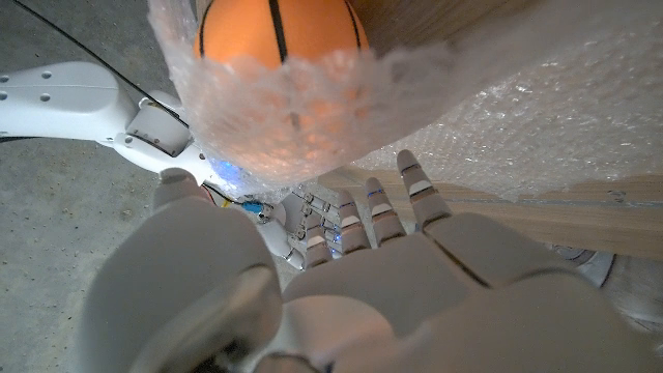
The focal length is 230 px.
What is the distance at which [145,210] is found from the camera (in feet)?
1.98

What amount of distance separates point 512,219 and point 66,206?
967mm

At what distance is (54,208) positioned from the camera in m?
0.53

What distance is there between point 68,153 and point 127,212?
169 mm

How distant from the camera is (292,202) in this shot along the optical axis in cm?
40.1

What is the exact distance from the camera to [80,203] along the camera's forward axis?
54.6cm

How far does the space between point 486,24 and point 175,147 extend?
332mm

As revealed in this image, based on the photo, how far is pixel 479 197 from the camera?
40.3 centimetres

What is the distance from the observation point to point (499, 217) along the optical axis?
1.508ft

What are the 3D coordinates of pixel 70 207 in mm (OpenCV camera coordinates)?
(-597, 32, 539)

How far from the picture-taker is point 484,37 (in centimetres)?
14.4

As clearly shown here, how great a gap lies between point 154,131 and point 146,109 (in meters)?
0.03

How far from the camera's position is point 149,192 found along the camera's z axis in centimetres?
60.5

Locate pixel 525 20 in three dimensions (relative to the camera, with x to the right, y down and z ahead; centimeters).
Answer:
(11.1, -8.8, 12.8)

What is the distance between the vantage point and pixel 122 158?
22.83 inches

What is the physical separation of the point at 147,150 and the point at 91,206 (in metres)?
0.45

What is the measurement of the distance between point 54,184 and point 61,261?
0.16m

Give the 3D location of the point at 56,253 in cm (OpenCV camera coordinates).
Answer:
(-62.2, 12.8, 53.1)

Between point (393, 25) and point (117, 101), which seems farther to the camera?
point (117, 101)
